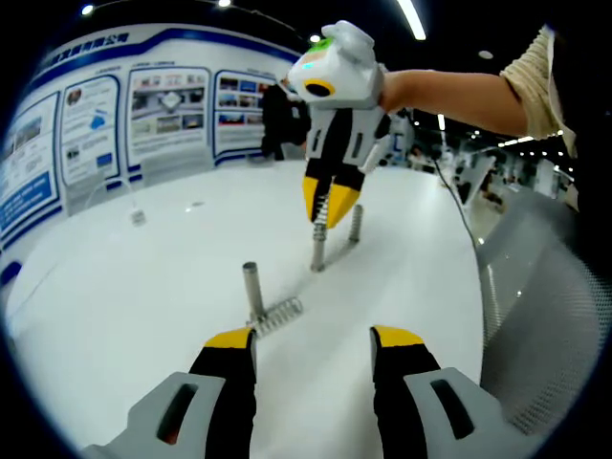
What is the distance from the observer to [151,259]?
235 mm

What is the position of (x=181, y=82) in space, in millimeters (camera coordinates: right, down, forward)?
(-1317, -1562, 1323)

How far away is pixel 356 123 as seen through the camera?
172 millimetres

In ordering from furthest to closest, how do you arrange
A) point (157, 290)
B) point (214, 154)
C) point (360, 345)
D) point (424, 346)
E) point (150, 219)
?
point (214, 154), point (150, 219), point (157, 290), point (360, 345), point (424, 346)

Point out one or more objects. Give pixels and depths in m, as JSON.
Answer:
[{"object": "held spring", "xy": [322, 213], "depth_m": 0.213}]

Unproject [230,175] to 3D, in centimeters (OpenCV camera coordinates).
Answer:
(-35.6, -26.9, 84.8)

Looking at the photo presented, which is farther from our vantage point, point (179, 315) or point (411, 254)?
point (411, 254)

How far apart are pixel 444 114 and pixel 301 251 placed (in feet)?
0.927

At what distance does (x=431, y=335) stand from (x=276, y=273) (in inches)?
7.24

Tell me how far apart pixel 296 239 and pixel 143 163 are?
38.04 inches

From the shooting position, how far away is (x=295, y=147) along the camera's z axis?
4.653 feet

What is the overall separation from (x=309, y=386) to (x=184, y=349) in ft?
0.352

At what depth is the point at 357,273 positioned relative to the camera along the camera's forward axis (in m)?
0.242

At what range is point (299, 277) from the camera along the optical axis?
0.230 m

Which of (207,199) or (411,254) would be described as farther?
(207,199)

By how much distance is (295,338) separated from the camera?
0.154 metres

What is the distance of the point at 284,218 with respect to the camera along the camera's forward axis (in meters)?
0.389

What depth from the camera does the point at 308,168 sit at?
0.694 feet
